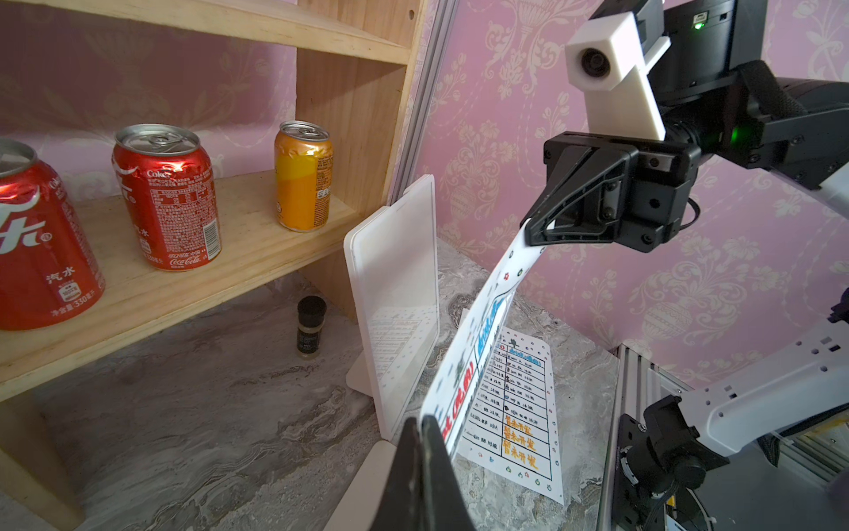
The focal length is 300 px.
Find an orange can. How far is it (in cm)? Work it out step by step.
Pixel: (302, 142)
Opposite edges: (276, 176), (331, 176)
Size in pixels = 331 - 276 = 55 px
Actual size ≈ 6.1 cm
Distance from the camera = focal length · actual size / size in pixels = 300 · 6.1 / 55 = 33.3 cm
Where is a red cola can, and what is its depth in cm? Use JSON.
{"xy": [160, 159], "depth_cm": 22.9}
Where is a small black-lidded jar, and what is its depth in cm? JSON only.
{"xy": [311, 306], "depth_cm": 44.7}
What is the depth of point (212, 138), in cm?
45.3
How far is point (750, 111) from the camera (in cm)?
22.0
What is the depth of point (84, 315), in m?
0.236
